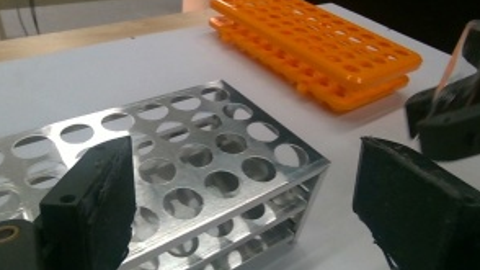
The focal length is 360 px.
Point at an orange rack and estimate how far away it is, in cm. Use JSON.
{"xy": [345, 66], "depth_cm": 34.7}
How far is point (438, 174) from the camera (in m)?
0.077
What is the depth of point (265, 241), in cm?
22.0
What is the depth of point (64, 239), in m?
0.070
